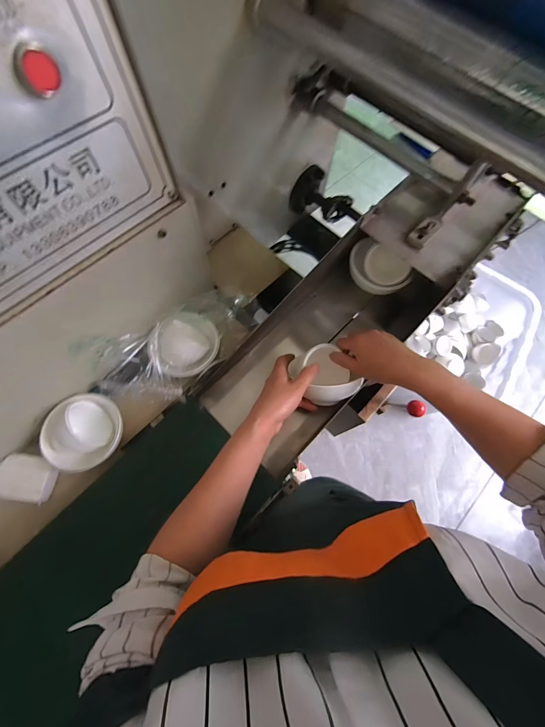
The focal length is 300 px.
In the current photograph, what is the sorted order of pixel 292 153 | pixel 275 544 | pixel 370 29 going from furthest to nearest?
pixel 292 153
pixel 275 544
pixel 370 29

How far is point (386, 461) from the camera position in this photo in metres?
1.310

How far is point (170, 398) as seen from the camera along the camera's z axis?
484 millimetres

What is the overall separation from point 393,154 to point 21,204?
0.526 metres

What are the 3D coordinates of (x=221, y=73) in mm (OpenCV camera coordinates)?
(-68, -383, 401)

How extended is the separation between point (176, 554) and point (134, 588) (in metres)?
0.044

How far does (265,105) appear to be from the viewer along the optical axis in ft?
1.604

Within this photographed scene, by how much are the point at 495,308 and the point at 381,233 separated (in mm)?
964

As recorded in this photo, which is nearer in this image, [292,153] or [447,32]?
[447,32]

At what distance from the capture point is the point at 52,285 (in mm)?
342

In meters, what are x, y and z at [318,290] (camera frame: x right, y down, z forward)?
(0.085, -0.135, 0.564)

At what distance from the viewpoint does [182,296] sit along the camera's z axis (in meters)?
0.542

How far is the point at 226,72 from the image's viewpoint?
0.405m

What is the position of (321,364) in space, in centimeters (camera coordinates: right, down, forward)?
(7.9, 0.2, 49.3)

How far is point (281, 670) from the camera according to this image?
162mm

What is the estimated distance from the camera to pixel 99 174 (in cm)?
30.9

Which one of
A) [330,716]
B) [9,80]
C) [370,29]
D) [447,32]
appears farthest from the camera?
[370,29]

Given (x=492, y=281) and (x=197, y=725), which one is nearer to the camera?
(x=197, y=725)

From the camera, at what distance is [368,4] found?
36.0 cm

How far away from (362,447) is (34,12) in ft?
4.483

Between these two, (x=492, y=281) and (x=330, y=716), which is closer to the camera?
(x=330, y=716)

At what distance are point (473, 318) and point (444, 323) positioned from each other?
0.129 m

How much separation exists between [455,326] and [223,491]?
1.133 meters
